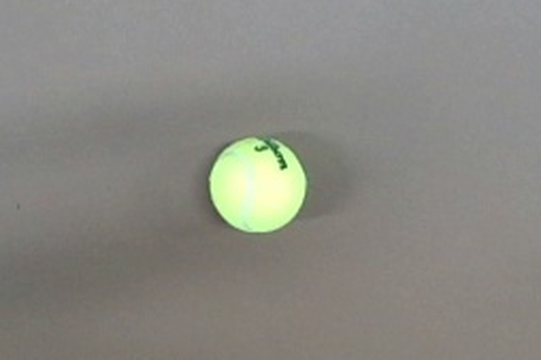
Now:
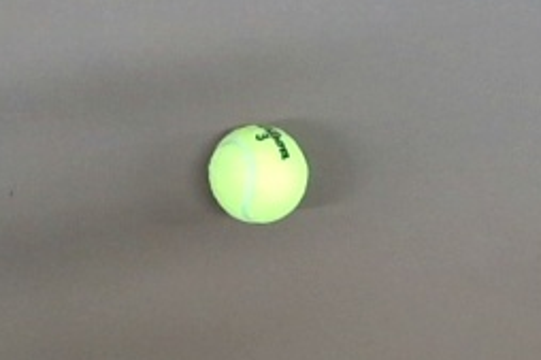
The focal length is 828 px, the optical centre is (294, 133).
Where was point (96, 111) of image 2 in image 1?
[102, 125]
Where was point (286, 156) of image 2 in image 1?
[284, 167]
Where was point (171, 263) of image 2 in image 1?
[174, 273]
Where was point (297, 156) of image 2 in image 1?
[295, 167]
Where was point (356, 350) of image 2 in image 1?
[355, 358]
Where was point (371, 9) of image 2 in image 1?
[366, 25]
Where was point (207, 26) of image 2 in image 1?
[208, 42]
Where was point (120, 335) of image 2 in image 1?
[124, 345]
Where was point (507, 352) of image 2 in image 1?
[504, 359]
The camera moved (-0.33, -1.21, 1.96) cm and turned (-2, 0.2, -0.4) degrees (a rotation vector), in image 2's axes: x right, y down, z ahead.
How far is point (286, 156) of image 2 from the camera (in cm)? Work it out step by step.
Match in image 1: (284, 167)
Lens distortion: small
Without the rotation = (284, 167) rotated by (2, -0.2, 0.4) degrees = (281, 138)
Shift in y = 138 - 156 = -18 px
Pixels from centre = 138 - 133 = 5 px
Depth = (focal length * move down - pixels from centre * move ahead) / shift = (828 * (-1.21) - 5 * 1.96) / (-18) = (-1001.88 - 9.8) / (-18) = -1011.68 / (-18) = 56.2 cm
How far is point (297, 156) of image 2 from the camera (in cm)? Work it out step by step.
Match in image 1: (295, 167)
Lens distortion: small
Without the rotation = (295, 167) rotated by (2, -0.2, 0.4) degrees = (292, 138)
Shift in y = 138 - 156 = -18 px
Pixels from centre = 138 - 133 = 5 px
Depth = (focal length * move down - pixels from centre * move ahead) / shift = (828 * (-1.21) - 5 * 1.96) / (-18) = (-1001.88 - 9.8) / (-18) = -1011.68 / (-18) = 56.2 cm
